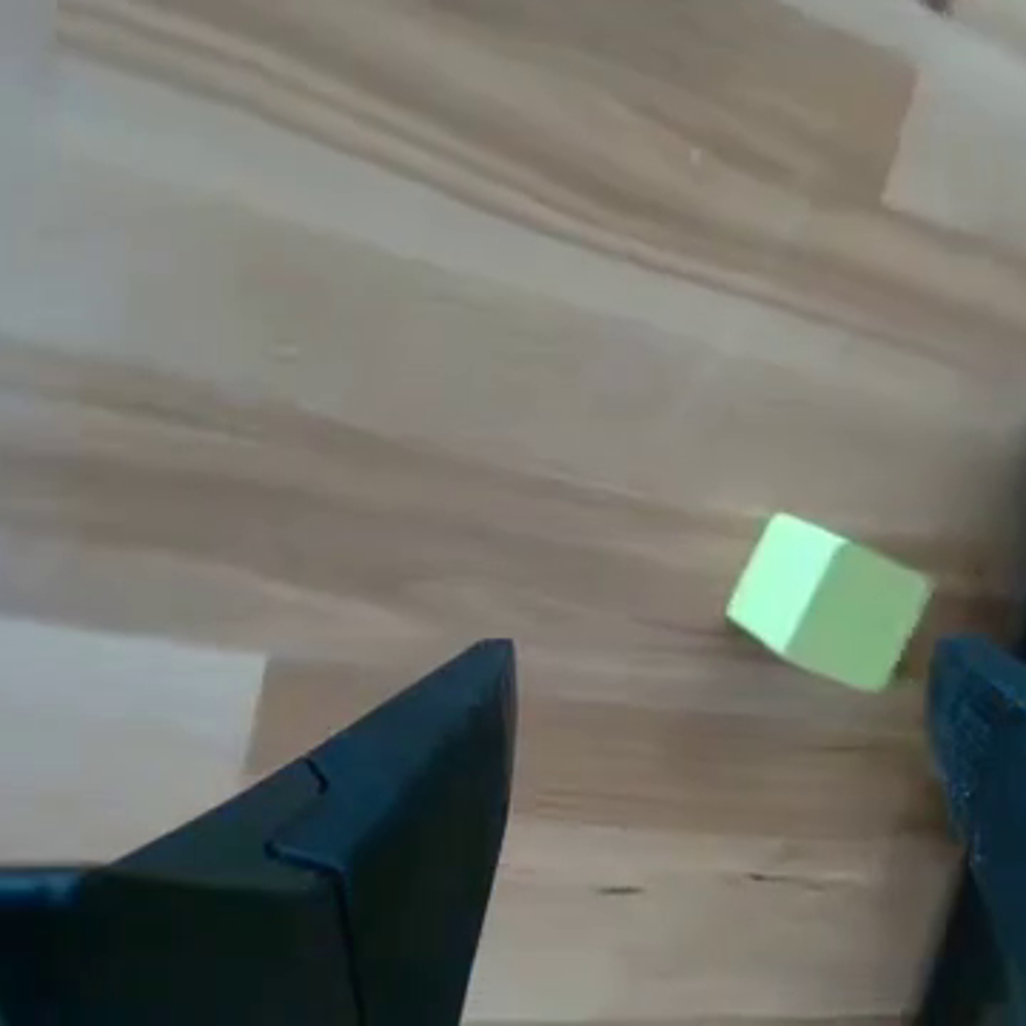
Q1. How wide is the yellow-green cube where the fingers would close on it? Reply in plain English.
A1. That'd be about 0.03 m.

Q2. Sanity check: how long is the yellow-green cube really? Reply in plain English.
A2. That's around 0.04 m.

